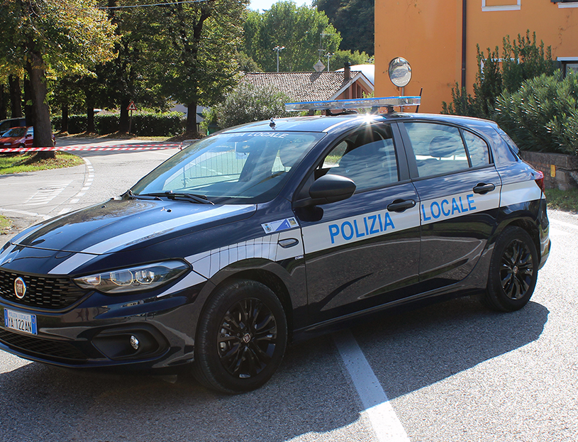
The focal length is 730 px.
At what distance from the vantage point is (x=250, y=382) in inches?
173

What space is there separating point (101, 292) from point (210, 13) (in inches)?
1998

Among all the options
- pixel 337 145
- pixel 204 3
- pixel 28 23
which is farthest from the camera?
pixel 204 3

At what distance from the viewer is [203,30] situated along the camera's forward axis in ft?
175

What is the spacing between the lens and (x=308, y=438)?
378 cm

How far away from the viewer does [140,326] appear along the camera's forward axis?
3972 millimetres

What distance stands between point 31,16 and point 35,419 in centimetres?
2436

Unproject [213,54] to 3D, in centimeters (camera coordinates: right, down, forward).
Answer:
(-547, -1201, 5223)

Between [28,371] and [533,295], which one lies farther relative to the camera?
[533,295]

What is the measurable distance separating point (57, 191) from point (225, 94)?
35925mm

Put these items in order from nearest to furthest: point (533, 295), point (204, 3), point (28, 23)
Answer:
point (533, 295) < point (28, 23) < point (204, 3)

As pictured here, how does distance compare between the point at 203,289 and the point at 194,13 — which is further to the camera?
the point at 194,13

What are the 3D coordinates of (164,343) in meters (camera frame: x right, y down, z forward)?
(-0.69, 0.68, 4.04)

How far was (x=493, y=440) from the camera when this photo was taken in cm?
374

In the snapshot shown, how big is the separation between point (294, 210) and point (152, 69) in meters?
51.4

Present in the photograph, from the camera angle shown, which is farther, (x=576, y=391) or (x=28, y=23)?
(x=28, y=23)

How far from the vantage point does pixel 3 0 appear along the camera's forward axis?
24.7 meters

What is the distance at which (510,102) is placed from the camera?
16058 millimetres

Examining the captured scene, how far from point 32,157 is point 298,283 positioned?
25.3 meters

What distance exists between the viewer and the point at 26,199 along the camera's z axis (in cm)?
1598

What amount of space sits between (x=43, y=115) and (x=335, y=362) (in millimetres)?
26206

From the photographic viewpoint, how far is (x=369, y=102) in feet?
19.0

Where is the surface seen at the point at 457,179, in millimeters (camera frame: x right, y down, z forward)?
(1319, -323, 5763)
